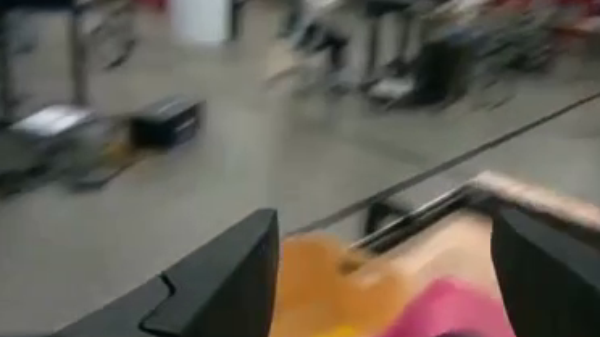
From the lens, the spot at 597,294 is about 6.8 centimetres away.
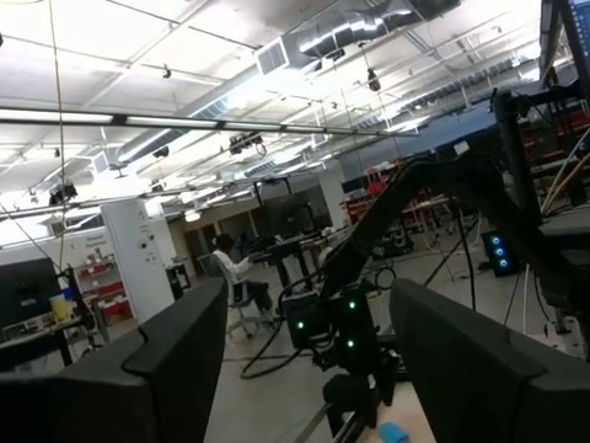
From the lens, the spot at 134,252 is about 416.5 centimetres away.
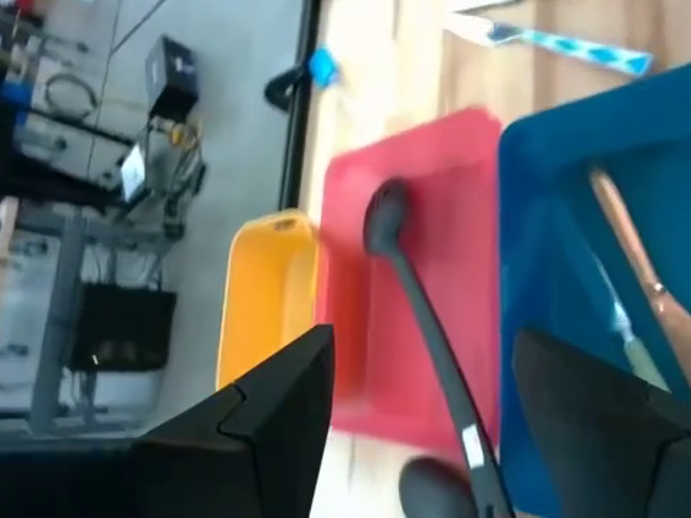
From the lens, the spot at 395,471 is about 42.6 centimetres away.
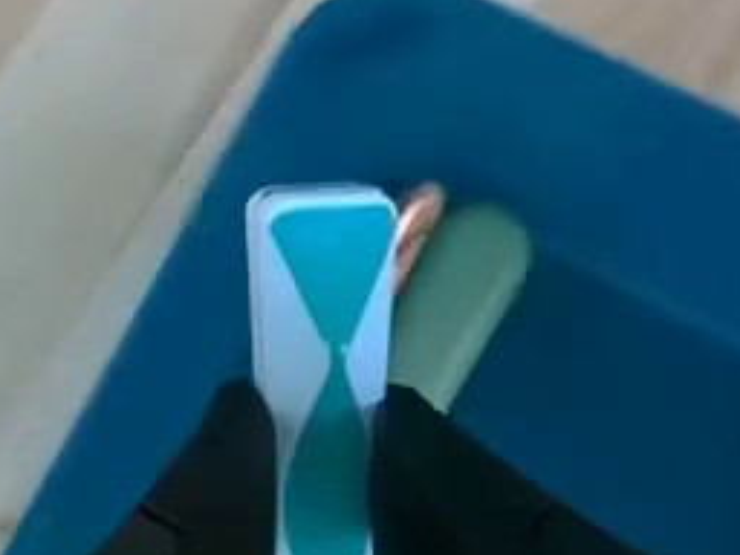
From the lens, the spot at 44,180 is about 19.3 centimetres away.
